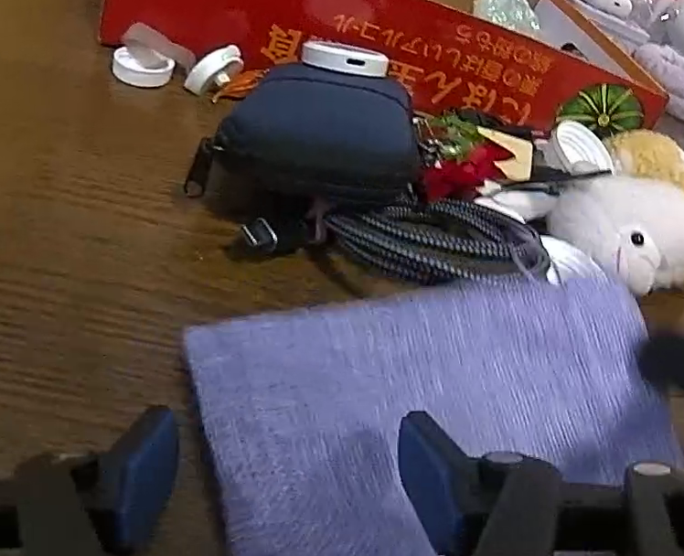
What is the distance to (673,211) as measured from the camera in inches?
11.28

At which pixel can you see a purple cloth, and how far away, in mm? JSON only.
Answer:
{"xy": [428, 392], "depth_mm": 183}

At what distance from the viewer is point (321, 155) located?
22.2 cm

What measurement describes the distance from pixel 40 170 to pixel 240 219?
77mm

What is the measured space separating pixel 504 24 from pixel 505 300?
361 millimetres

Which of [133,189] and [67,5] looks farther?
[67,5]

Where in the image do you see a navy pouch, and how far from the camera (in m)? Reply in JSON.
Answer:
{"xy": [327, 132], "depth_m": 0.224}

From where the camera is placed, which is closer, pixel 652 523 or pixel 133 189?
pixel 652 523

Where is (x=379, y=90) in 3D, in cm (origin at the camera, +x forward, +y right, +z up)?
(26.9, 1.6, 7.6)

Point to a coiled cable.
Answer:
(419, 237)

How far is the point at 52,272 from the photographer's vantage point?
196 mm

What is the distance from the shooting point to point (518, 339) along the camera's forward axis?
0.20 metres

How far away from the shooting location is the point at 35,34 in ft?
1.03

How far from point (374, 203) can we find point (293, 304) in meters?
0.04

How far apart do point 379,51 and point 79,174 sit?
0.575 ft

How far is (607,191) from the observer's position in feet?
0.94

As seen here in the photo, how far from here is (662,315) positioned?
1.001ft

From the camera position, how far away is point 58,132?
0.829 ft

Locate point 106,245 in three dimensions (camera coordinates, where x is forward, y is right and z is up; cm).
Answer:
(21.3, -7.7, 1.0)

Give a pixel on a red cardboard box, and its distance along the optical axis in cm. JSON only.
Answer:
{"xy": [336, 26], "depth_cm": 33.0}

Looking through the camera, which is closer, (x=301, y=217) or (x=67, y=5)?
(x=301, y=217)
